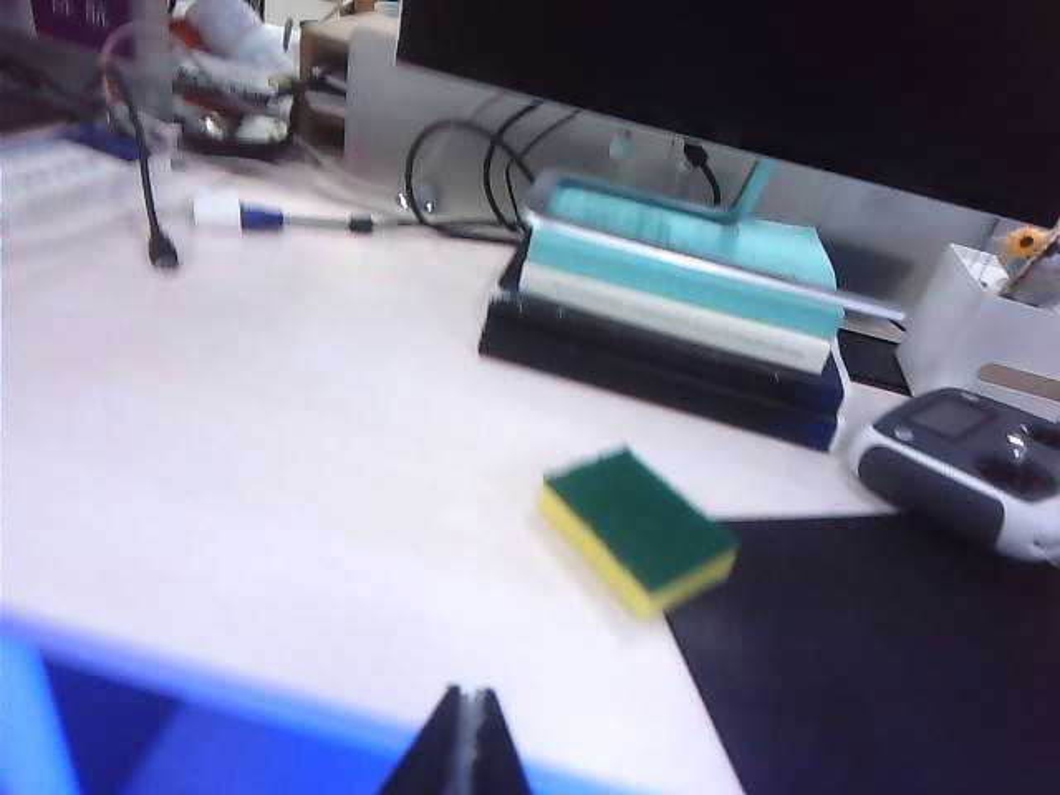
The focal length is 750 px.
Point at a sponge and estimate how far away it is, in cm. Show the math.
Position in the image: (653, 547)
Edges: (575, 466), (699, 591)
Size in the image = √((699 − 575)² + (591 − 466)²) = 176 px
True size ≈ 10.3 cm
Depth = focal length × true size / size in the image = 750 × 10.3 / 176 = 43.9 cm
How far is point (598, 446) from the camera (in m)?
0.537
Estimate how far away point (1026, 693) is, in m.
0.421
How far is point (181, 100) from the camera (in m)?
0.838
